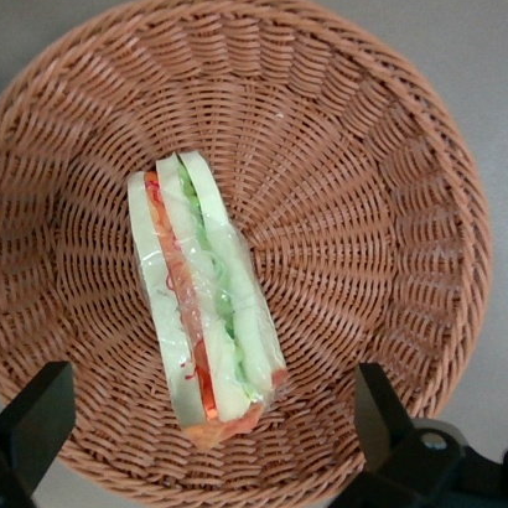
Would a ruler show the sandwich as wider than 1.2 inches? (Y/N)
Y
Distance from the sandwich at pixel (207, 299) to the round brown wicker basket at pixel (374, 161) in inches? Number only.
5.5
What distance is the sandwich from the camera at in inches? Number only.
8.6
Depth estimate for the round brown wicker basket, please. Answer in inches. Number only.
11.5
